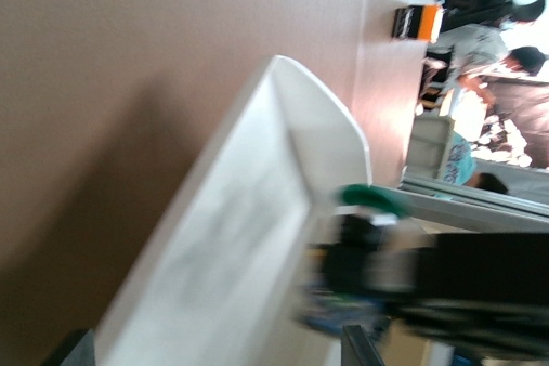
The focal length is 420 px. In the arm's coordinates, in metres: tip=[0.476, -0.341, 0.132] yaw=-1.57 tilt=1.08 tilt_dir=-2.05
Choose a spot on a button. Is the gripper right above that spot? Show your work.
Button: at (374, 197)
Spot straight below the gripper: (12, 233)
Gap right in the image ≈ 0.185 m
Gap up in the image ≈ -0.033 m, ignoring height (the point only appears above the landing spot because of the viewpoint)
Image right, in the arm's axes = (cos(yaw), sin(yaw)) = (cos(-1.57), sin(-1.57)) = (0.001, -1.000)
Image up, in the arm's axes = (-sin(yaw), cos(yaw)) = (1.000, 0.001)
Move = gap right × image right + gap up × image up = 0.185 × (0.001, -1.000) + (-0.033) × (1.000, 0.001) = (-0.033, -0.185) m
New position = tip + move = (0.476, -0.341) + (-0.033, -0.185) = (0.443, -0.526) m
Distance to move = √((-0.033)² + (-0.185)²) = 0.188 m
Lined up (within 0.02 m)? 0.188 ≥ 0.02, so no
